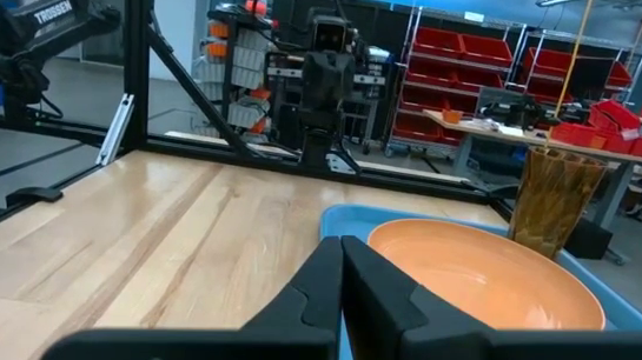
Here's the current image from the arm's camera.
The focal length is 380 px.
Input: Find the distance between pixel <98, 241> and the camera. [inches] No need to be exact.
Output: ~16 inches.
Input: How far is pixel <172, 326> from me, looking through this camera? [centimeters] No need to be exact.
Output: ~31 centimeters.
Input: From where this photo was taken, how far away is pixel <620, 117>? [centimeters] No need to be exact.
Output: ~236 centimeters.
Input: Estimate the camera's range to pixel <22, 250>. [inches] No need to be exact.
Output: ~14 inches.
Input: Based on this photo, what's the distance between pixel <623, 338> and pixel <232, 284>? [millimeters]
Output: ~373 millimeters.
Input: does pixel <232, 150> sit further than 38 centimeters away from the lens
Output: Yes.
